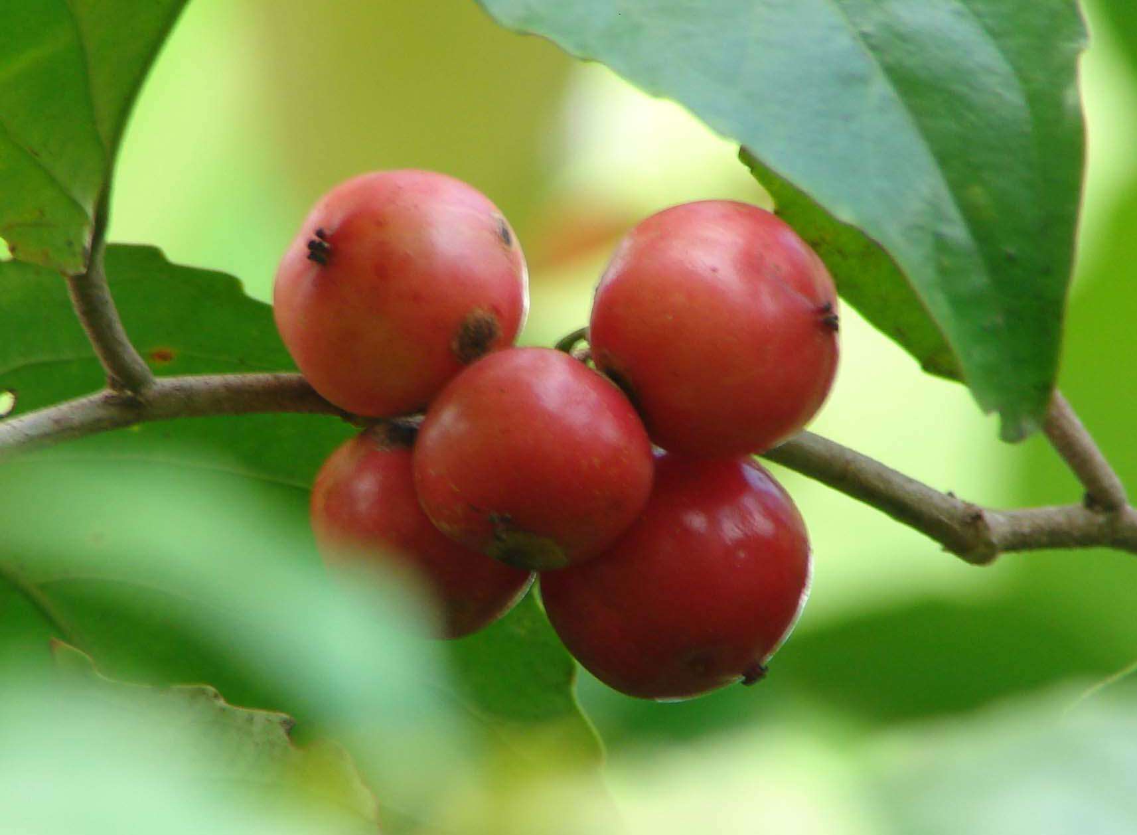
Not the pixel distance, the real one: how far is the batoko plum located at 689,584 from the fruit cluster located at 570,421 (millimeters)?
17
Tell me the distance between the camera and the fruit cluster located at 570,421. Report lengths in millimeters.
160
Could you tell me the width of the fruit cluster located at 570,421 (millimeters)?
45
how wide the batoko plum located at 689,584 is (millimeters)?
20
